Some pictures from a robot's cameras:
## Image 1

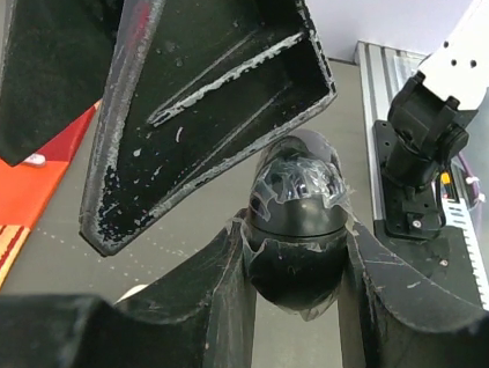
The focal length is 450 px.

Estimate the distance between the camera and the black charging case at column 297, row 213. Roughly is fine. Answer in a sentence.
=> From the look of it, the black charging case at column 297, row 213 is 100 millimeters from the camera.
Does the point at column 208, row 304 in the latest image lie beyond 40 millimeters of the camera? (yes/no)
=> yes
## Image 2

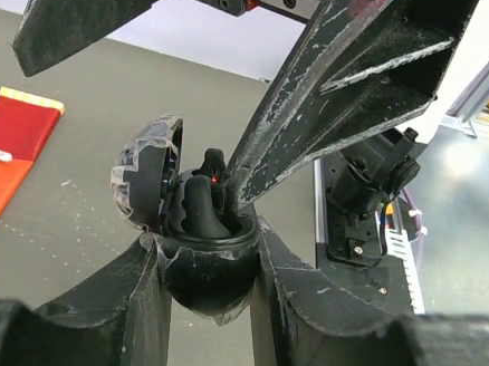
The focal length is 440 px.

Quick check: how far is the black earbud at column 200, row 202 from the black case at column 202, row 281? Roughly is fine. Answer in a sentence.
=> The vector from the black earbud at column 200, row 202 to the black case at column 202, row 281 has a length of 18 millimeters.
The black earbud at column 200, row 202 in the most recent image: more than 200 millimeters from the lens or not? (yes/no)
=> no
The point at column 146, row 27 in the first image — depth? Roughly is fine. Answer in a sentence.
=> The camera is separated from the point at column 146, row 27 in the first image by 103 millimeters.
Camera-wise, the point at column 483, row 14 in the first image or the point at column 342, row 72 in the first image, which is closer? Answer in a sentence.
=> Of the point at column 483, row 14 in the first image and the point at column 342, row 72 in the first image, nearest the camera position is the point at column 483, row 14 in the first image.
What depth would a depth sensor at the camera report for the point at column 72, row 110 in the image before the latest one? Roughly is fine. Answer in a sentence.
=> The estimated depth of the point at column 72, row 110 in the image before the latest one from the camera is 202 millimeters.
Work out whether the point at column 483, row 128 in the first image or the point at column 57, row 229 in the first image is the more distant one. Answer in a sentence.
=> Of the two, the point at column 483, row 128 in the first image and the point at column 57, row 229 in the first image, the farther is the point at column 483, row 128 in the first image.
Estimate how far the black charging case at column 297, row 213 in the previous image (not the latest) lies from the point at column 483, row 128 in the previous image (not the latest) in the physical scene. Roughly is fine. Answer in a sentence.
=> The actual distance between the point at column 483, row 128 in the previous image (not the latest) and the black charging case at column 297, row 213 in the previous image (not the latest) is close to 682 millimeters.
